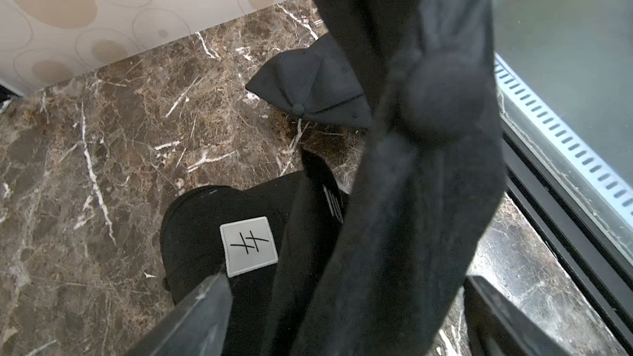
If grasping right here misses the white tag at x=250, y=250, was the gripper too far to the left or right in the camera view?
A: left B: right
B
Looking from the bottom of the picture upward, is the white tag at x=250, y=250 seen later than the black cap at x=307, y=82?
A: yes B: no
B
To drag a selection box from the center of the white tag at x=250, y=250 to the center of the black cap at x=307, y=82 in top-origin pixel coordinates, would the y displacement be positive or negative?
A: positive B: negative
B
